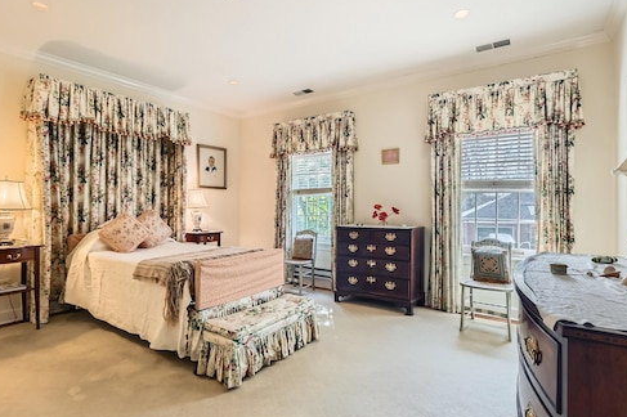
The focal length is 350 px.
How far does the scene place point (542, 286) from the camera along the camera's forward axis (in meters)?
1.20

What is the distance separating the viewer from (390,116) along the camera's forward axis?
4.55 meters

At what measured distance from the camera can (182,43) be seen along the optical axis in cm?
349

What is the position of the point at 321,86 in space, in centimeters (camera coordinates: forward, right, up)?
(477, 11, 169)

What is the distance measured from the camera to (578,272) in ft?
4.73

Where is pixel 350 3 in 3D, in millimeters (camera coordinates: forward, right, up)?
(2785, 306, 1673)

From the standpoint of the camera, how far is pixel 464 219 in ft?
13.4

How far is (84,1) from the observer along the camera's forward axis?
2.77 metres

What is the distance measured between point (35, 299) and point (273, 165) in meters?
3.48

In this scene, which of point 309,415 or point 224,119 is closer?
point 309,415

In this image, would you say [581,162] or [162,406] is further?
[581,162]

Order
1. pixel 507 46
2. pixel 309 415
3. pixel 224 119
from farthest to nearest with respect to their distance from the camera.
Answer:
pixel 224 119, pixel 507 46, pixel 309 415

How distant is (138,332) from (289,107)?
3840mm

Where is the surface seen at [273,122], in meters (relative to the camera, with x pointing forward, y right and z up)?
(5.74, -0.66, 1.43)

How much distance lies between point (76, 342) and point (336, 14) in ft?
12.2

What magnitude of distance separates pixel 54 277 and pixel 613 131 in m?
5.96

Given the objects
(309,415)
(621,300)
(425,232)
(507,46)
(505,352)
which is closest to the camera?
(621,300)

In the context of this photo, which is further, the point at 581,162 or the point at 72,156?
the point at 72,156

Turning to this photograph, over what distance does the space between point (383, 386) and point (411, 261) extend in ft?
5.90

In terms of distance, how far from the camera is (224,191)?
5.87m

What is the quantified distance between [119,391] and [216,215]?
3.59 metres

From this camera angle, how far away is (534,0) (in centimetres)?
275

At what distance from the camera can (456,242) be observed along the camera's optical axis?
3989mm
